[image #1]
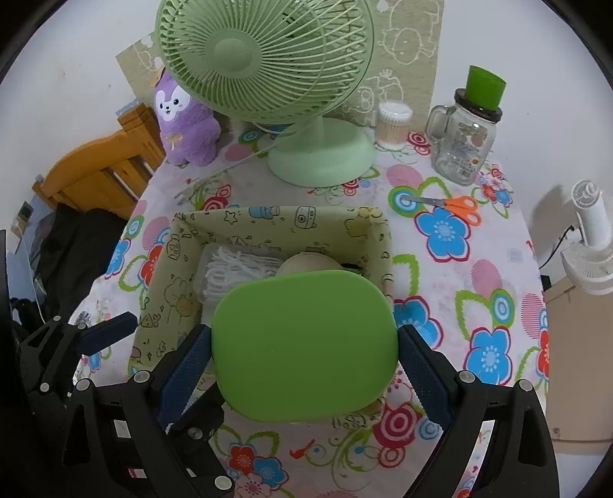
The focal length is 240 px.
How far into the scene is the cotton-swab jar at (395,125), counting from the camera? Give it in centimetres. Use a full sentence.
The depth of the cotton-swab jar at (395,125) is 30.2 centimetres.
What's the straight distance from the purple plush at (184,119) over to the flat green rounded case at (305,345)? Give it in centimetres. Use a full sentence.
A straight line from the purple plush at (184,119) to the flat green rounded case at (305,345) would be 40.2 centimetres long.
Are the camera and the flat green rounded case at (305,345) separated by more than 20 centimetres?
no
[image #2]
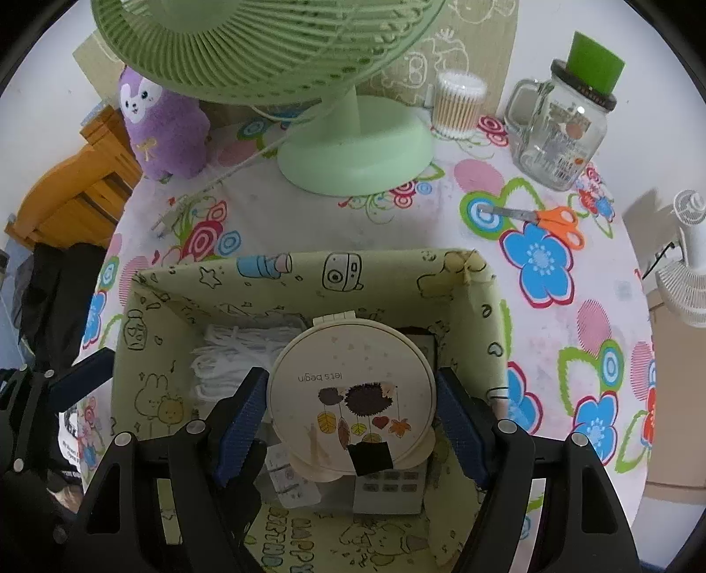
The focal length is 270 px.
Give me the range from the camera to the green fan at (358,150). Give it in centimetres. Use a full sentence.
The depth of the green fan at (358,150) is 23.7 centimetres.
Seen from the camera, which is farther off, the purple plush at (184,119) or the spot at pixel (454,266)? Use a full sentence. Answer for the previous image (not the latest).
Out of the purple plush at (184,119) and the spot at pixel (454,266), the one further from the camera is the purple plush at (184,119).
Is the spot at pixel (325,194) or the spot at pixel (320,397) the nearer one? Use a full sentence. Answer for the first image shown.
Between the spot at pixel (325,194) and the spot at pixel (320,397), the one that comes first in depth is the spot at pixel (320,397).
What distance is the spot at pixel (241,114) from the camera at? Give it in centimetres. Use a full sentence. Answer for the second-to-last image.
Relative to the camera, the spot at pixel (241,114) sits at a depth of 21.5 centimetres.
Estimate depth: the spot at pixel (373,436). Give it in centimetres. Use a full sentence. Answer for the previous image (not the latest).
From the lens, the spot at pixel (373,436) is about 18.1 centimetres away.
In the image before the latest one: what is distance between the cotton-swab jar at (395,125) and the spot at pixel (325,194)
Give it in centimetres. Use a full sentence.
The segment joining the cotton-swab jar at (395,125) and the spot at pixel (325,194) has a length of 16.4 centimetres.
